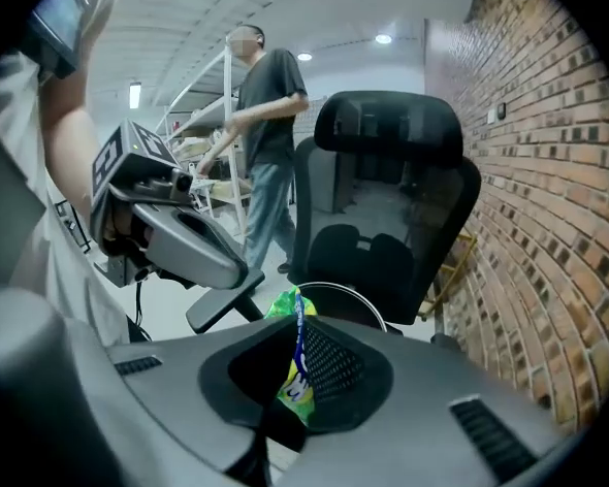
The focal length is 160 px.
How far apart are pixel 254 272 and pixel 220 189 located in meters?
1.204

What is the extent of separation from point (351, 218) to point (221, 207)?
5.177ft

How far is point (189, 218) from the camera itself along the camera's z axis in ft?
0.440

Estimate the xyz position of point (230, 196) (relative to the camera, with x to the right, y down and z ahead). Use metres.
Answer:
(-0.648, -0.408, 1.240)

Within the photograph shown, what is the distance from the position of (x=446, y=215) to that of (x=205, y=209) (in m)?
1.716

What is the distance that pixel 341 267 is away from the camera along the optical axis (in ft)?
1.572

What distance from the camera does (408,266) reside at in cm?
37.9

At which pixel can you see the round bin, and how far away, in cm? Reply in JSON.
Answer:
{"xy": [338, 289], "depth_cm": 34.5}

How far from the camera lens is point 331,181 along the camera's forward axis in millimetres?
412

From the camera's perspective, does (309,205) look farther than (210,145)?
No

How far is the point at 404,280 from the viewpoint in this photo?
393 millimetres

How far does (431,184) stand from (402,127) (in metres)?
0.151

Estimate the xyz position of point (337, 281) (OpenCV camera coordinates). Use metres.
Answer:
(0.108, 0.125, 0.501)

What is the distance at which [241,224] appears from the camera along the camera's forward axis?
1.327 meters

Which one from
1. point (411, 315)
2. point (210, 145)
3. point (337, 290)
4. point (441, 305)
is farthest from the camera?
point (210, 145)

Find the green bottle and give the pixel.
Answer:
(295, 394)

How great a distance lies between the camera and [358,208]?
1.320ft

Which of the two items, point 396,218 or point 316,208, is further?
point 316,208

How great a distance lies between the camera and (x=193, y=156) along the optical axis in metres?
1.270
